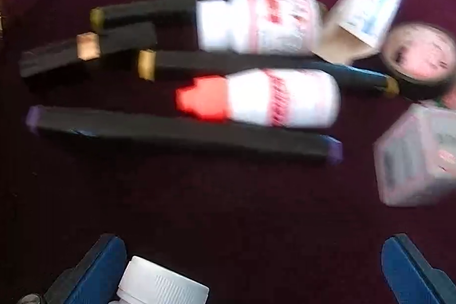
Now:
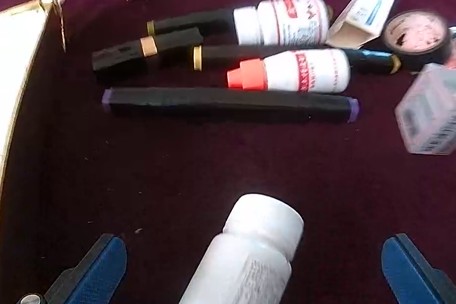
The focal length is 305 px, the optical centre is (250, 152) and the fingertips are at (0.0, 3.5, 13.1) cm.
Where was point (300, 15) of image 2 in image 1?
[283, 18]
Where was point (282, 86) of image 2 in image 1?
[249, 118]
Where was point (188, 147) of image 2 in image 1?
[127, 190]
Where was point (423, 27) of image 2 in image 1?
[429, 46]
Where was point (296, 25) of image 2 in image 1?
[277, 31]
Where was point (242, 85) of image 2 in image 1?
[197, 112]
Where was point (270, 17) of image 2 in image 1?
[245, 18]
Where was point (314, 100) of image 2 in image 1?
[285, 140]
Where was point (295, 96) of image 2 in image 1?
[262, 133]
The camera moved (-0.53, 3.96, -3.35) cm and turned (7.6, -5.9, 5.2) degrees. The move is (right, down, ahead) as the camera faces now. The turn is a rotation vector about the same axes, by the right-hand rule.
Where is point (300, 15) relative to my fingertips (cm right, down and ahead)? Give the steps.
In image 1: (283, 18)
Lens distortion: too large to triangulate
Depth ≈ 18.4 cm
Right of the camera ≈ 3.2 cm
Down from the camera ≈ -9.0 cm
From the fingertips = (right, down, depth) − fingertips = (3.2, -9.0, 18.4) − (0.0, 3.5, 13.1) = (3.2, -12.5, 5.3) cm
Between the fingers? no
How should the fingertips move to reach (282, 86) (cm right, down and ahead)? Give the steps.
In image 1: (249, 118)
Lens distortion: small
With the camera's turn undone = (249, 118) rotated by (-7.6, 5.9, -5.2) degrees = (279, 157)
Shift in y = 157 − 86 = 71 px
Pixels from centre = 157 − 152 = 5 px
Depth = (focal length × move down − pixels from centre × move ahead) / shift = (305 × 3.96 − 5 × (-3.35)) / 71 = (1207.8 − (-16.75)) / 71 = 1224.55 / 71 = 17.2 cm
Right of the camera = (x − centre x) × depth / focal length = (282 − 250) × 17.2 / 305 = 1.8 cm
Down from the camera = (y − centre y) × depth / focal length = (86 − 152) × 17.2 / 305 = -3.7 cm
From the fingertips = (right, down, depth) − fingertips = (1.8, -3.7, 17.2) − (0.0, 3.5, 13.1) = (1.8, -7.2, 4.1) cm
Between the fingers? no
